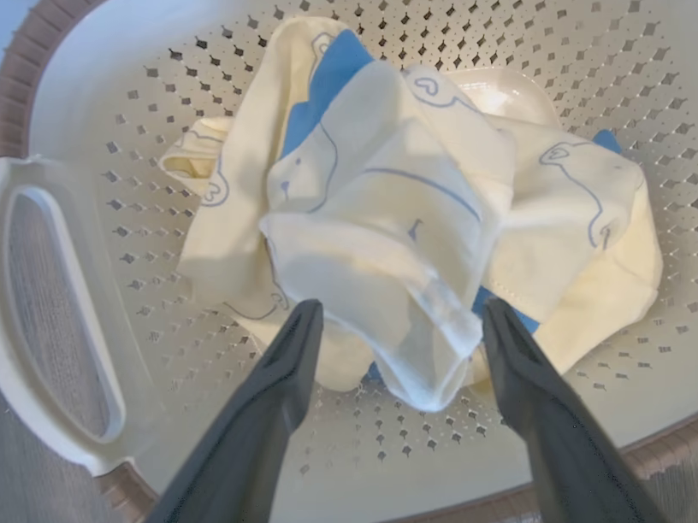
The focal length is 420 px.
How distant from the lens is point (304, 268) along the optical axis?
129 millimetres

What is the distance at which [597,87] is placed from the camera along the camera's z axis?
0.715 ft

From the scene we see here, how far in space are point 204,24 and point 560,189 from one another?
0.564ft

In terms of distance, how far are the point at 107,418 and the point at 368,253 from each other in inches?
5.12

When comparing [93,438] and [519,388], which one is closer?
[519,388]

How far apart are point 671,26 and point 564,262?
0.385 feet

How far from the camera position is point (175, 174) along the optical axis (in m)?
0.23

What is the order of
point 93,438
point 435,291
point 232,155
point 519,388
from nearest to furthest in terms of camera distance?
point 519,388 → point 435,291 → point 93,438 → point 232,155

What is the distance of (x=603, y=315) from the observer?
186 mm

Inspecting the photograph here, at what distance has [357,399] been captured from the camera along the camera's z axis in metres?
0.25

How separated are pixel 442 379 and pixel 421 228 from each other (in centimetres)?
4.4

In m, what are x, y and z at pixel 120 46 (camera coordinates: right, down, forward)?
(-0.095, -0.090, 0.182)

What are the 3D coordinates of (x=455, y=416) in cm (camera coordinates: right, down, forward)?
(5.3, 7.8, 20.7)

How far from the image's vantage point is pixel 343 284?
12.2 centimetres

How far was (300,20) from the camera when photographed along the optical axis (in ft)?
0.66

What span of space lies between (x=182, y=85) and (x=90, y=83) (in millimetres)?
47

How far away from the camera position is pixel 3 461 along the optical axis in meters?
0.34

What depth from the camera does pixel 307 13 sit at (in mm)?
202

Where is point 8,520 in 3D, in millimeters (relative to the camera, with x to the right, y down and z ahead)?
(-257, 197, 344)

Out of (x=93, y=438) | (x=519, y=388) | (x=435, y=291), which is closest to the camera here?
(x=519, y=388)

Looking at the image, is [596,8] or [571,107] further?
[571,107]

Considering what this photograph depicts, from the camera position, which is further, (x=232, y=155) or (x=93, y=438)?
(x=232, y=155)

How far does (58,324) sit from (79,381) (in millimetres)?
45
